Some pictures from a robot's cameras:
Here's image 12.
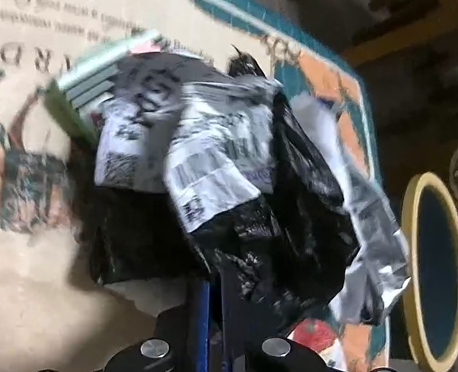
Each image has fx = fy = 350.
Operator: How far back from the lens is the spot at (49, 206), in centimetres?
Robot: about 14.8 cm
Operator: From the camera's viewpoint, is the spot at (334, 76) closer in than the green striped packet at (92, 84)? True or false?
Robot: false
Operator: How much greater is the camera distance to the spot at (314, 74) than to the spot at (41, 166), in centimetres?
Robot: about 17.7 cm
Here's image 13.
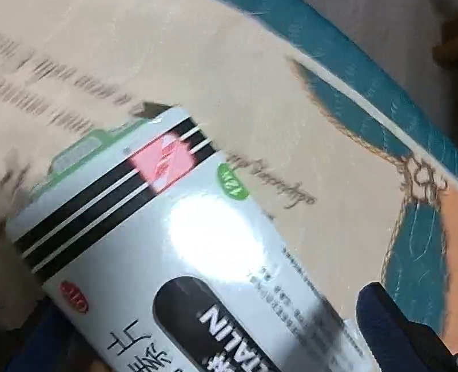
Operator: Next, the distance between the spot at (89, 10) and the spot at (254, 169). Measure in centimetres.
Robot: about 9.5 cm
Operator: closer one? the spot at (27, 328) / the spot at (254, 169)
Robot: the spot at (27, 328)
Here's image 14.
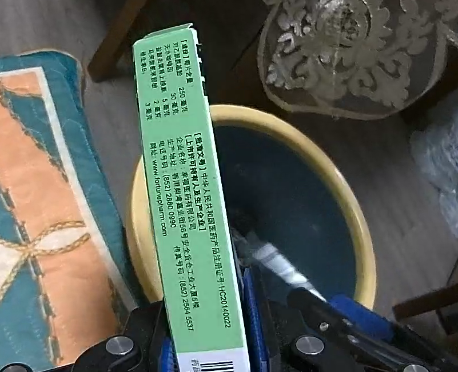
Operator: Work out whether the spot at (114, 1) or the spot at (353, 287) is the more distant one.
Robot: the spot at (114, 1)
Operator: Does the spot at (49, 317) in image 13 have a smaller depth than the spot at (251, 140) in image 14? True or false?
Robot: true
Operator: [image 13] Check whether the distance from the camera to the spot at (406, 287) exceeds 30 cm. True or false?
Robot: false
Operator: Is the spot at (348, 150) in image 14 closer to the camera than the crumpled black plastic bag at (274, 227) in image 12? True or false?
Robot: false
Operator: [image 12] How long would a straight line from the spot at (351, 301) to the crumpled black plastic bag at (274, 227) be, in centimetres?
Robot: about 9.5 cm
